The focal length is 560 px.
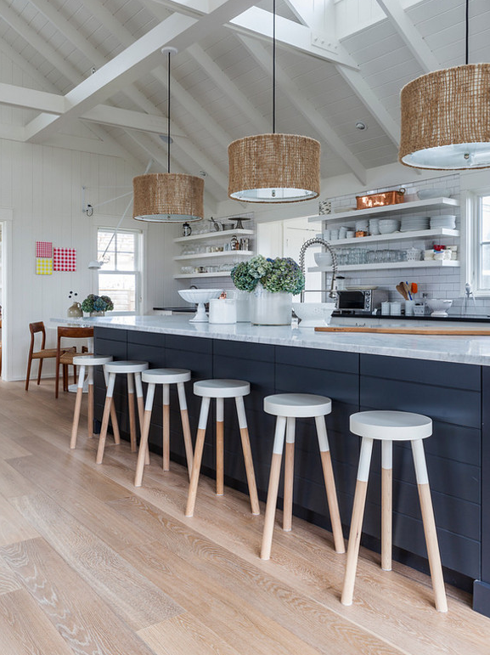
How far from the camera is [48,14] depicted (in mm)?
5895

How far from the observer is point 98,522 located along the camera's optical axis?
2698 mm

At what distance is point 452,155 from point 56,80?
242 inches

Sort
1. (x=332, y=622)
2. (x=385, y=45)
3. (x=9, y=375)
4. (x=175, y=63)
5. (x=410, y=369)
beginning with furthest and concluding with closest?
(x=9, y=375), (x=175, y=63), (x=385, y=45), (x=410, y=369), (x=332, y=622)

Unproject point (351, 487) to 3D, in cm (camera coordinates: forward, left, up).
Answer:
(246, -46, -69)

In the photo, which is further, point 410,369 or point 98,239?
point 98,239

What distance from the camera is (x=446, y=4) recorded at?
423 centimetres

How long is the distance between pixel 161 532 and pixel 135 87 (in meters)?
5.72

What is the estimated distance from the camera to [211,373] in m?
3.35

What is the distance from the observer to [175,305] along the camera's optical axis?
28.5 feet

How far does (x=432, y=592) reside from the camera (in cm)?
210

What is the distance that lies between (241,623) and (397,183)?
493cm

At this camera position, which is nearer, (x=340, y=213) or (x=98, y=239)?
(x=340, y=213)

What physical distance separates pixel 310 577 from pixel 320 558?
172 mm

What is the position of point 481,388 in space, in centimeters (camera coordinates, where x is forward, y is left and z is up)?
(198, -82, -21)

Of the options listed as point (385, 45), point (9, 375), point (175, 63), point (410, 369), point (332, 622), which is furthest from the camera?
point (9, 375)

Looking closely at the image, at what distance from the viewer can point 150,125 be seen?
6.84m

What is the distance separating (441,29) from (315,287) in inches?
166

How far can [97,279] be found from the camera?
25.9 ft

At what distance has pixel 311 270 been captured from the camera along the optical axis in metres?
6.28

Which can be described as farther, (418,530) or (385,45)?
(385,45)

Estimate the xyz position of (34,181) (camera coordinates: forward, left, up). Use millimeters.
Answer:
(7304, 2752, 1909)

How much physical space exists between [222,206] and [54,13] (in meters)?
3.25
